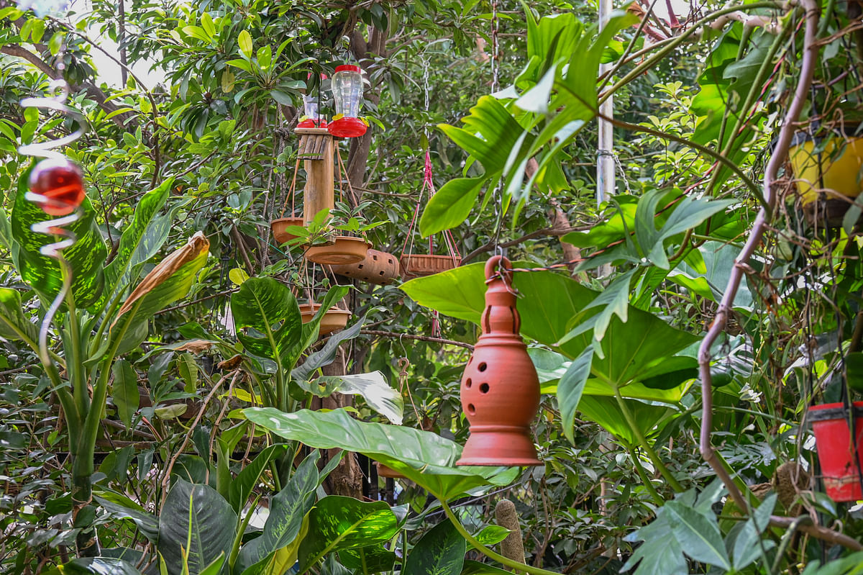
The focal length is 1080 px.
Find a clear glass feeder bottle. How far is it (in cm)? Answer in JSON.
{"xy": [346, 102], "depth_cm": 272.1}
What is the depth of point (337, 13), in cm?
293.0
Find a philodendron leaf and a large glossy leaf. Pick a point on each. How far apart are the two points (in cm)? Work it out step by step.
Philodendron leaf: at (385, 446), depth ≈ 178.6 cm
Large glossy leaf: at (556, 320), depth ≈ 162.4 cm
Gap in the image plane ≈ 34.1 cm
Depth gap = 178.6 - 162.4 = 16.2 cm
Straight-line distance = √(gap in the image plane² + depth gap²) = √(34.1² + 16.2²) = 37.8 cm
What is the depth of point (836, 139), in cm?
126.0
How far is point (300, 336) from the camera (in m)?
2.161
